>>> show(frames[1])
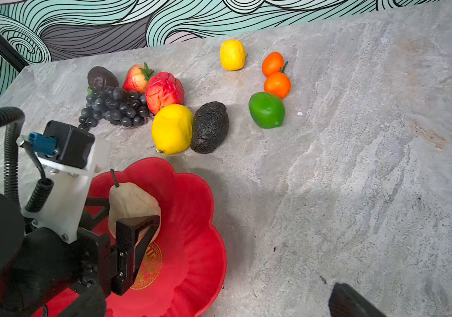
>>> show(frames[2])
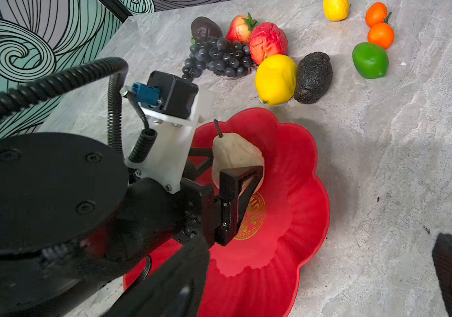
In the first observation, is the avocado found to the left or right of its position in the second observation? left
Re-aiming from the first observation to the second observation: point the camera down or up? down
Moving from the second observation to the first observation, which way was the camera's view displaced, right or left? right
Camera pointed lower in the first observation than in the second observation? no
